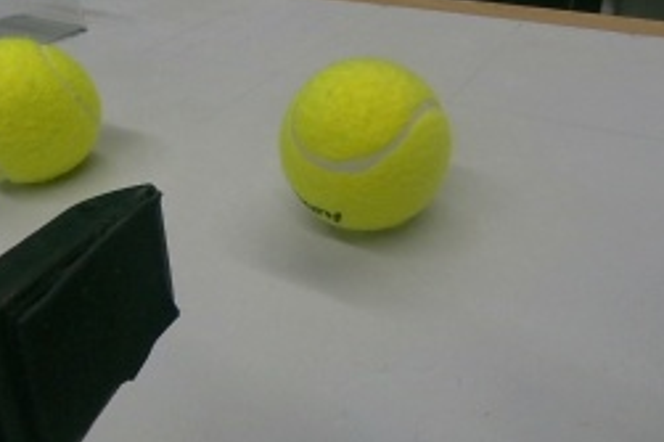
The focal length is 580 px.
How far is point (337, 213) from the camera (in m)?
0.211
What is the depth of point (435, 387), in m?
0.175
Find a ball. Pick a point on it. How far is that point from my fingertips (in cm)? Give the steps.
Where the fingertips would meet: pixel (446, 221), depth: about 11.2 cm
Ball: pixel (366, 125), depth: about 19.6 cm
Ahead = object depth - fingertip depth = 19.6 - 11.2 = 8.4 cm
Right of the fingertips: about -2.1 cm
Down from the fingertips: about -2.7 cm
Total distance = sqrt(ahead^2 + right^2 + down^2) = sqrt(8.4^2 + (-2.1)^2 + (-2.7)^2) = 9.1 cm
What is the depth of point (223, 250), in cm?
23.0
